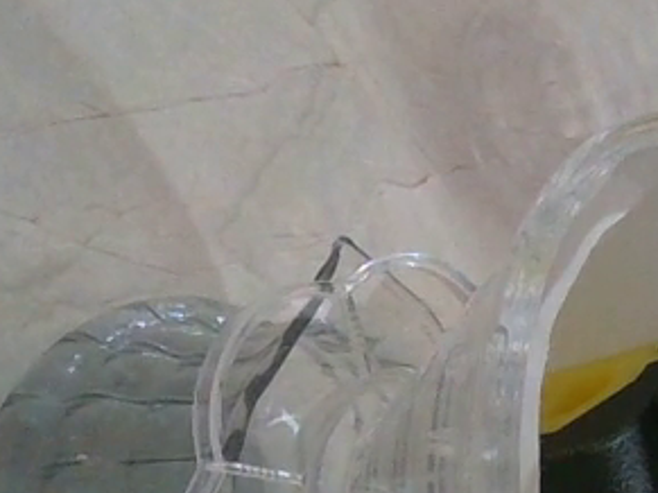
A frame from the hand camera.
From this vantage point, how far off is the surface at (x=595, y=453)?
Answer:
It's roughly 0.097 meters from the lens.
Which is further off, the surface at (x=625, y=487) or the surface at (x=10, y=87)?
Answer:
That would be the surface at (x=10, y=87).
Which one's nearer, the surface at (x=333, y=270) or the surface at (x=589, y=419)?
Answer:
Closer: the surface at (x=589, y=419)
distance the surface at (x=145, y=98) and the surface at (x=589, y=369)
Answer:
0.192 meters
From the camera's point of view, is the surface at (x=589, y=369) or the surface at (x=145, y=98) farther away?
Answer:
The surface at (x=145, y=98) is further.
Measure the straight-line distance from the surface at (x=595, y=453) to the surface at (x=625, y=487).
Answer:
0.005 meters or so.
